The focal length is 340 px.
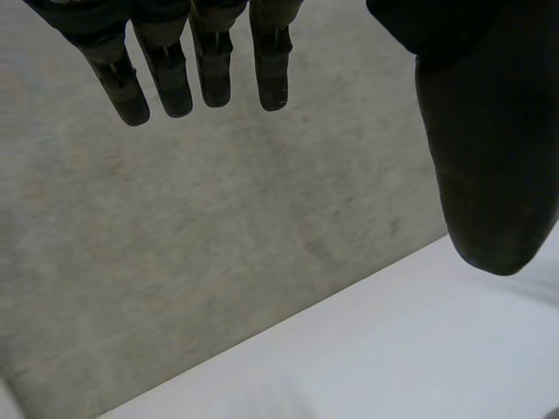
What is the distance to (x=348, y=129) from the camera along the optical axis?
0.705 meters

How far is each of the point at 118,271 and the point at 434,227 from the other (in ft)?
2.160

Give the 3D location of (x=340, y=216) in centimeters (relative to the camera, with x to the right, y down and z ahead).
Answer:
(12.4, 0.7, 71.1)

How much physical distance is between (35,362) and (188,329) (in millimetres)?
263

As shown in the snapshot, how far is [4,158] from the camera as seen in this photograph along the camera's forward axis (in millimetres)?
568

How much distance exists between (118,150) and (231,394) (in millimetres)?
453

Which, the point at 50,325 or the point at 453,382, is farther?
the point at 50,325

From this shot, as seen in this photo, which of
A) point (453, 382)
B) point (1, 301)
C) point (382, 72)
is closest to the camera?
point (453, 382)

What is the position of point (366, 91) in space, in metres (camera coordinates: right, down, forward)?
(0.178, -0.252, 0.709)

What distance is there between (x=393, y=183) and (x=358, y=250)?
16.2cm

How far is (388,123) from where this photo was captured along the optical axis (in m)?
0.725

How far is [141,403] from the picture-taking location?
60.5 cm

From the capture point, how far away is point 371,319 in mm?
578

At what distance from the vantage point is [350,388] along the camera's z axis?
455mm

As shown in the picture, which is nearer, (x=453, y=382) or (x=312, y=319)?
(x=453, y=382)

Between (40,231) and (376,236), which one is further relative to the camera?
(376,236)

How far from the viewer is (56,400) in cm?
60.6

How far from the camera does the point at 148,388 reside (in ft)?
2.100

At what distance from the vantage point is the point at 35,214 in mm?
583

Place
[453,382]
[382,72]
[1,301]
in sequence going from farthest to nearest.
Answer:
[382,72], [1,301], [453,382]

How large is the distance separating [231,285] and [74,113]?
0.416 meters

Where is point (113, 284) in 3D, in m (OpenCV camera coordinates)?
(-0.303, 0.130, 0.618)

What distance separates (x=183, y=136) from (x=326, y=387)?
480 millimetres
